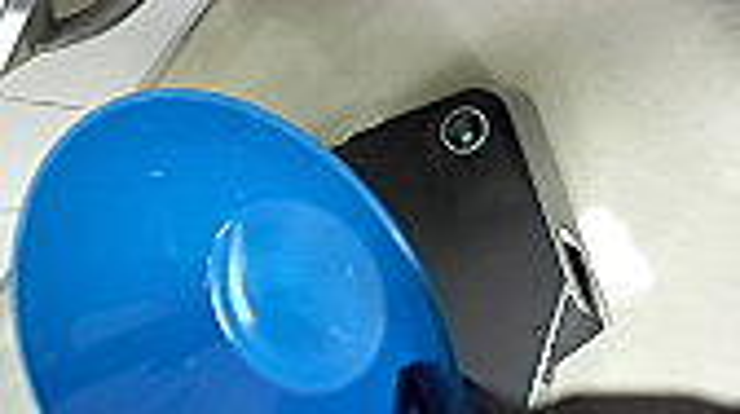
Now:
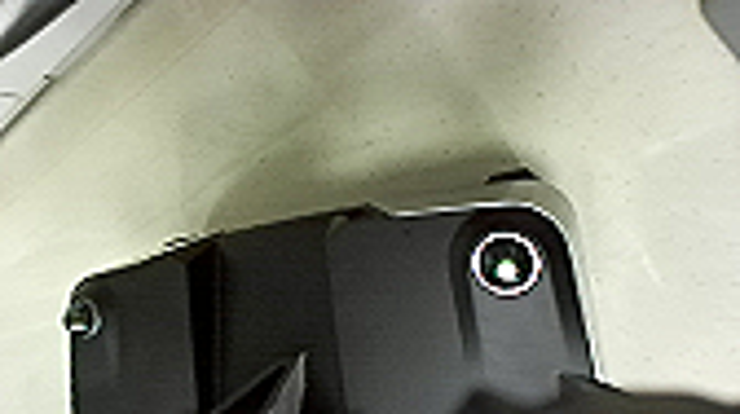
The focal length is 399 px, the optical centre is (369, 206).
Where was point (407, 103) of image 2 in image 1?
[408, 63]
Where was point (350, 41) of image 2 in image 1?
[357, 23]
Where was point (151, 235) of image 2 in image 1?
hidden
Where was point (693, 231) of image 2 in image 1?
[661, 121]
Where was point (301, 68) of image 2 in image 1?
[322, 52]
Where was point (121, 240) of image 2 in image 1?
hidden
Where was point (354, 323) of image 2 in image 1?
hidden
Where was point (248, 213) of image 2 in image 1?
hidden
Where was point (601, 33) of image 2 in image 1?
out of view
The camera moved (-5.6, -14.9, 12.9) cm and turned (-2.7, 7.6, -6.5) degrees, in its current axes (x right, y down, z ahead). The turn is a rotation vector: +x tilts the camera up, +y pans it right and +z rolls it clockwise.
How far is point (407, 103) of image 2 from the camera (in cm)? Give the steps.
Match in image 1: (408, 63)
Lens distortion: small
Without the rotation = (408, 63) rotated by (2.7, -7.6, 6.5) degrees = (372, 45)
Disparity in y = 45 - 103 = -58 px
Pixels from centre = 45 - 206 = -161 px
Depth = (focal length * move down - pixels from centre * move ahead) / disparity = (399 * (-14.9) - (-161) * 12.9) / (-58) = (-5945.1 - (-2076.9)) / (-58) = -3868.2 / (-58) = 66.7 cm
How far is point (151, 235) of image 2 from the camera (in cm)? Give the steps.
Match in image 1: hidden, so can't triangulate
Depth: about 86.7 cm
